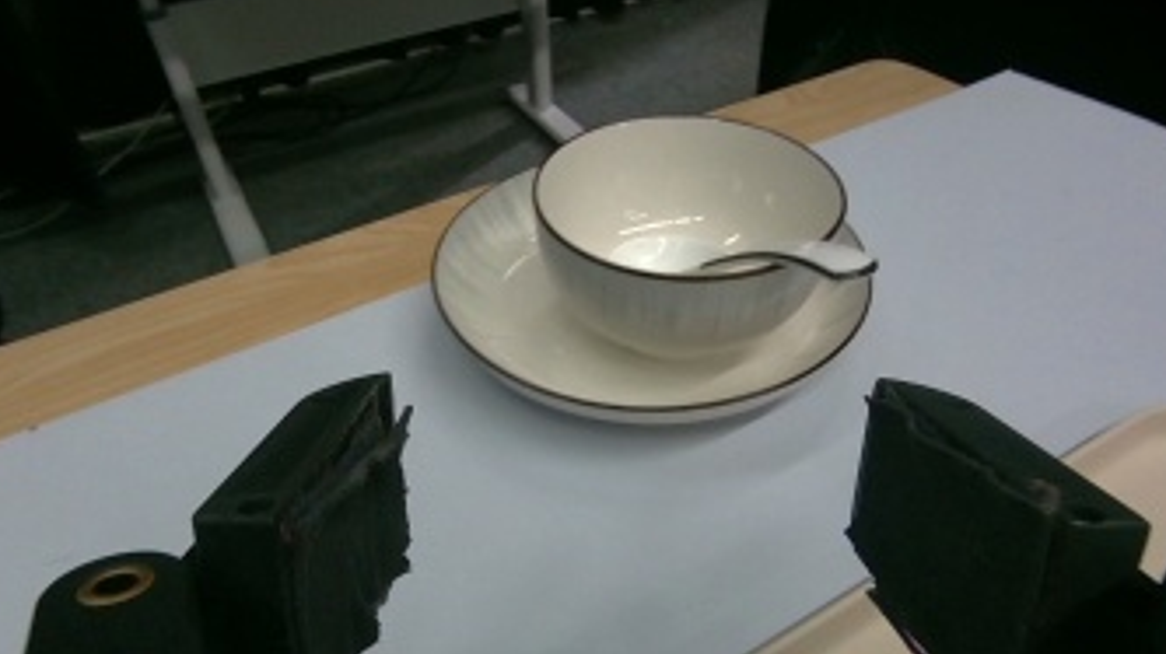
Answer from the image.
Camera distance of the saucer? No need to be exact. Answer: approximately 312 mm
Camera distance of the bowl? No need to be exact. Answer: approximately 327 mm
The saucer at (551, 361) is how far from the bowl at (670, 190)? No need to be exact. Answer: approximately 92 mm
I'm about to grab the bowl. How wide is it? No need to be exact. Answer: approximately 109 mm
